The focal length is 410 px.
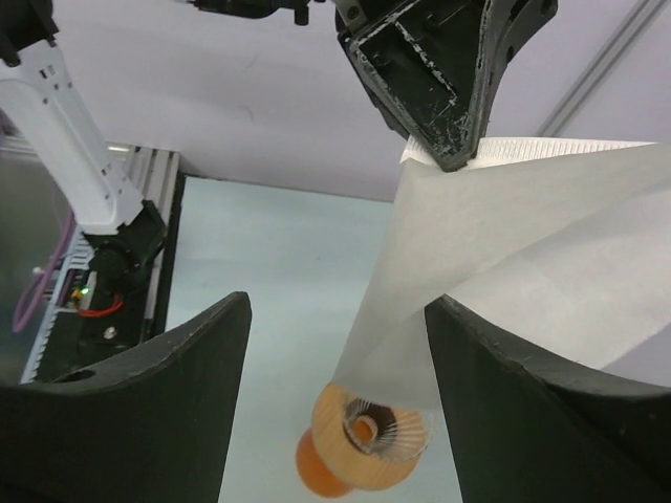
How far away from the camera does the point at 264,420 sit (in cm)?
53.2

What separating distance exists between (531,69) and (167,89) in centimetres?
66.1

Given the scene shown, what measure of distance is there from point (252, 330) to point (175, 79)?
0.445 meters

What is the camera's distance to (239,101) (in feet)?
2.423

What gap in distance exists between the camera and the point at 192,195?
0.747 metres

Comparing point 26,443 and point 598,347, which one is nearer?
point 26,443

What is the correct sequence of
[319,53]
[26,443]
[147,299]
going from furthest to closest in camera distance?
[319,53] > [147,299] > [26,443]

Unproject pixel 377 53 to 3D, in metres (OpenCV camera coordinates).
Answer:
(0.018, -0.094, 0.191)

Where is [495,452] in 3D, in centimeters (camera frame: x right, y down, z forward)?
(3.2, 4.1, 8.4)

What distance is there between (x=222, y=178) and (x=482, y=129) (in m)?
0.771

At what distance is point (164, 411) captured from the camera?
7.8 centimetres

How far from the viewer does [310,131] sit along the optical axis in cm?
80.6

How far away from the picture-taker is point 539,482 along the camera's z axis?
7.0cm

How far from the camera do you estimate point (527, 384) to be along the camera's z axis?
0.070 m

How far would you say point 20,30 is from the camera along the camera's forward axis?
1.141ft

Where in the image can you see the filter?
(523, 241)

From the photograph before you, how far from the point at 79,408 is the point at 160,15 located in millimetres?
719

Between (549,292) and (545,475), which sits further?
(549,292)

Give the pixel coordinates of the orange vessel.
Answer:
[319,472]

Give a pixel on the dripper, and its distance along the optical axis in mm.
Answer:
[368, 430], 440 mm
